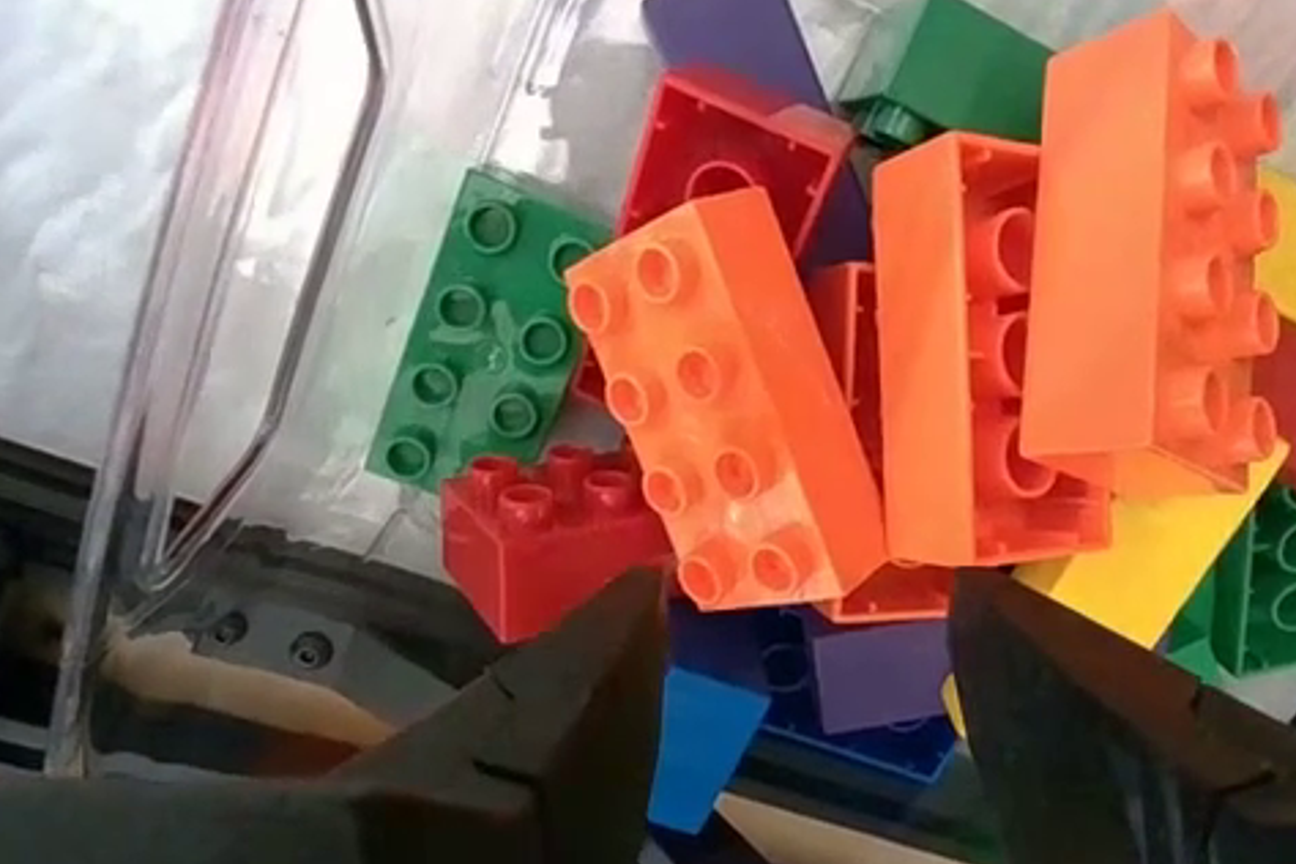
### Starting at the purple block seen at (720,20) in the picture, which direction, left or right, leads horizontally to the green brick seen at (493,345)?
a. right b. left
b. left

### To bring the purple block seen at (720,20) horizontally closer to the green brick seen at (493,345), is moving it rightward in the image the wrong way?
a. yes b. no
a. yes

